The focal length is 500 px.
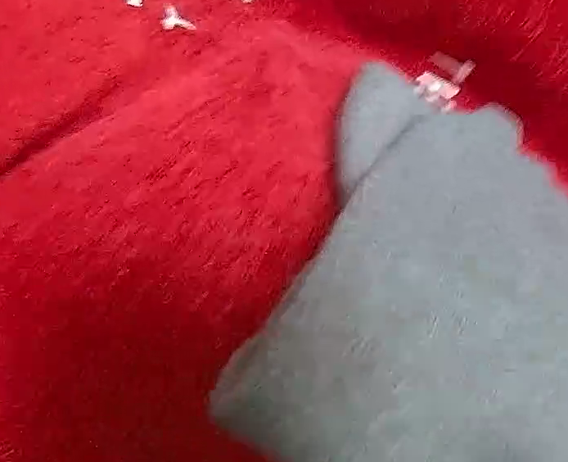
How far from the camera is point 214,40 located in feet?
1.111

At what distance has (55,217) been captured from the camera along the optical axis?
0.544ft

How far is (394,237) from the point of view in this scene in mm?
186

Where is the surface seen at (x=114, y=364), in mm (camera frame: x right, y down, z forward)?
(-48, 33, 131)

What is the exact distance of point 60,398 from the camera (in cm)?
12.1

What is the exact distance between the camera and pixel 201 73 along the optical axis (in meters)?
0.291

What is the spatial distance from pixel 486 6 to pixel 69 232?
311 millimetres

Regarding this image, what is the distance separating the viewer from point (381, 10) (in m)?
0.372

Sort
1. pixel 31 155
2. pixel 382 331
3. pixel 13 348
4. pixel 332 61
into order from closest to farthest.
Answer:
pixel 13 348, pixel 382 331, pixel 31 155, pixel 332 61

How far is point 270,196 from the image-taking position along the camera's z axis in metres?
0.197

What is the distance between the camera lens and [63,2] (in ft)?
0.859

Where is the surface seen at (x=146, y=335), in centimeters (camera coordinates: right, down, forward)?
(-4.0, 2.7, 13.9)

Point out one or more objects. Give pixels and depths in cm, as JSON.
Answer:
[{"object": "grey garment", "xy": [507, 353], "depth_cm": 17.0}]

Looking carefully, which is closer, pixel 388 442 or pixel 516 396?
pixel 388 442

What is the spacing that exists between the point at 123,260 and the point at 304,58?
0.217 m

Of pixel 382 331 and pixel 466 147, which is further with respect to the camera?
pixel 466 147

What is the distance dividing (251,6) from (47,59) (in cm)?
22.4

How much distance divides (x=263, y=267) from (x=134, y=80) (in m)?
0.151
